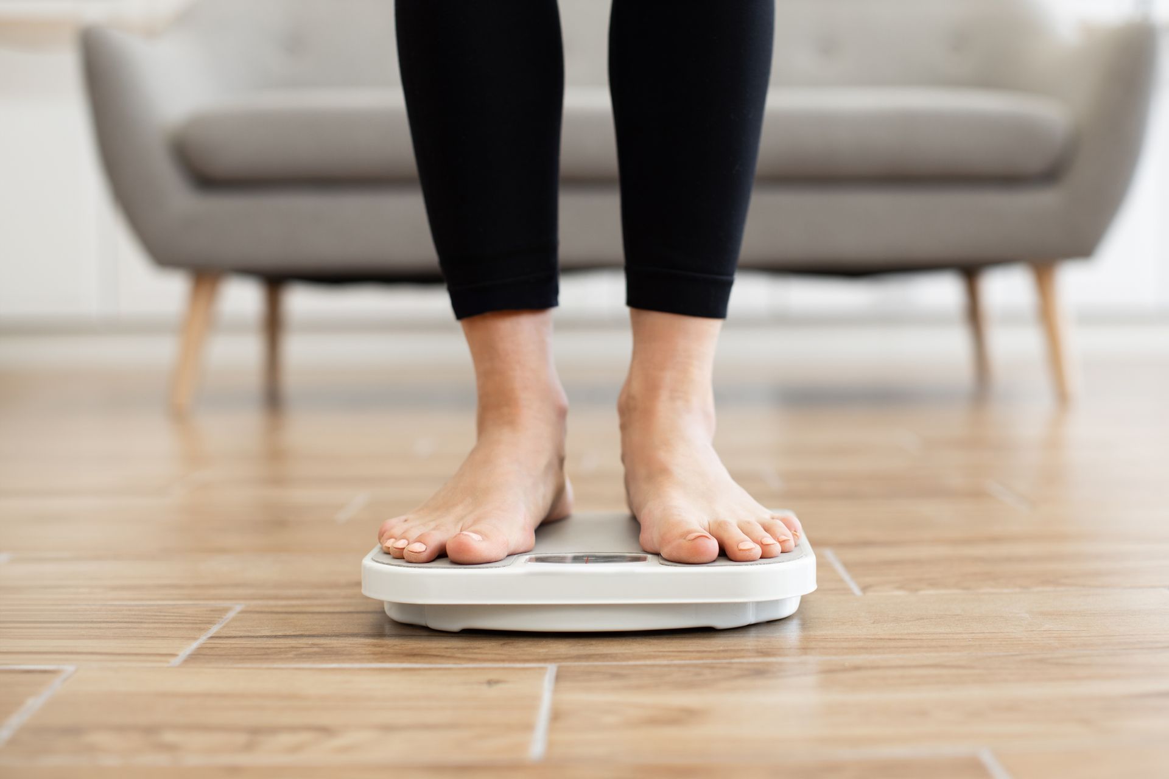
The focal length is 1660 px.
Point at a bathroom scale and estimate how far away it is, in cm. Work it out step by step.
Position in the image: (589, 586)
Opposite edges: (361, 586), (814, 583)
Apparent span = √((814 - 361)² + (586 - 583)²) = 453 px
Actual span ≈ 31.2 cm
Distance = focal length × actual span / apparent span = 1660 × 31.2 / 453 = 114.3 cm
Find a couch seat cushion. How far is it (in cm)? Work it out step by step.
Position in the image: (588, 137)
Opposite edges: (175, 137), (1072, 137)
Apparent span = 1072 - 175 = 897 px
Actual span ≈ 134.1 cm
Distance = focal length × actual span / apparent span = 1660 × 134.1 / 897 = 248.2 cm
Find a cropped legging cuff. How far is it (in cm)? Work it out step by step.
Position in the image: (504, 283)
Opposite edges: (447, 291), (558, 275)
Apparent span = √((558 - 447)² + (291 - 275)²) = 112 px
Actual span ≈ 8.7 cm
Distance = focal length × actual span / apparent span = 1660 × 8.7 / 112 = 128.9 cm
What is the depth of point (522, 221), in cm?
128.6
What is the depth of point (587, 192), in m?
2.489
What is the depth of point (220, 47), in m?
2.952
